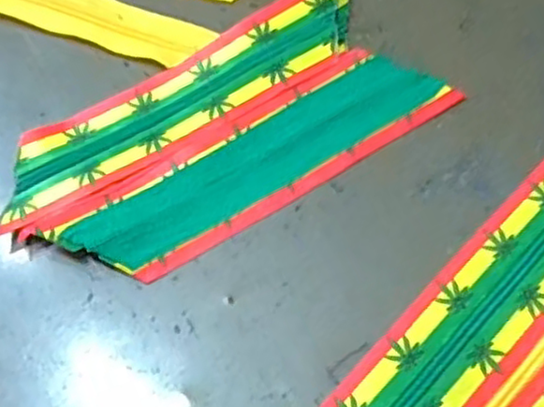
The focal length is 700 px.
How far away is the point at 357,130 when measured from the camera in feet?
1.064

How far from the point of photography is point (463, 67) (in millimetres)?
350

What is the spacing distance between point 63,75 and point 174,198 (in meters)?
0.091

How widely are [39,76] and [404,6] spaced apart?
18.6 cm

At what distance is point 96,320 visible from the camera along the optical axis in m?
0.285

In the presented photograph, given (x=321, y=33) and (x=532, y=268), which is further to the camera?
(x=321, y=33)

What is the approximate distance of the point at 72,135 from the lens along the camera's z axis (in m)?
0.321

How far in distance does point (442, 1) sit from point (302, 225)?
146 mm

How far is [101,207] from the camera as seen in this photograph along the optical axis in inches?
11.78

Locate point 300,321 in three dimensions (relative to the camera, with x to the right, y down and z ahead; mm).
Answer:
(11, 49, 288)

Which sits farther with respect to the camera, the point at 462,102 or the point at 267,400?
the point at 462,102

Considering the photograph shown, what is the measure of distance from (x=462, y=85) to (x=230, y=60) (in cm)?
11.2

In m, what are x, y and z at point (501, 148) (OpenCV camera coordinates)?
(0.105, -0.025, 0.329)

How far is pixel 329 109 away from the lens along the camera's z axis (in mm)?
325

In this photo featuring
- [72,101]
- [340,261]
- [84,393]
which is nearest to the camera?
[84,393]

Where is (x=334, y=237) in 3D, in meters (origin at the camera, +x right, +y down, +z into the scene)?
(0.027, 0.015, 0.305)

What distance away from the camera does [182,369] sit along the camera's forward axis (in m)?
0.277

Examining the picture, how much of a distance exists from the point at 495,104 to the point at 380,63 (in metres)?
0.059

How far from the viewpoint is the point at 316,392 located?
27.6 cm

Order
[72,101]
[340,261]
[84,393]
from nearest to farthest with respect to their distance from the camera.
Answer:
[84,393] → [340,261] → [72,101]

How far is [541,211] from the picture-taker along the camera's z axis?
31.4 cm

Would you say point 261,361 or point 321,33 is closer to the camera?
point 261,361

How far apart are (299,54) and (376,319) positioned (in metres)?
0.129
